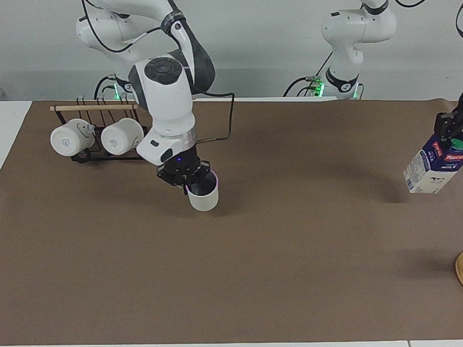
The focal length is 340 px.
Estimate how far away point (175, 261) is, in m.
0.893
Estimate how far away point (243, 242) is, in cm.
92.5
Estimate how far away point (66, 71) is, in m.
1.850
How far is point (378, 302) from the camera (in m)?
0.841
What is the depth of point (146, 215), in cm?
96.8
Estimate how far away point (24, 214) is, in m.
0.961
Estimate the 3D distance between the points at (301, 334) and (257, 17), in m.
1.411
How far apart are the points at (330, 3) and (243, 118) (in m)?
0.839
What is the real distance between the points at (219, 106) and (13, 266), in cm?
78.7
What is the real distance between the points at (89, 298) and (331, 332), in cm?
59.3
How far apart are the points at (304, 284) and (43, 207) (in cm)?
76.0
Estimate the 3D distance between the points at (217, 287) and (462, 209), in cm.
75.0
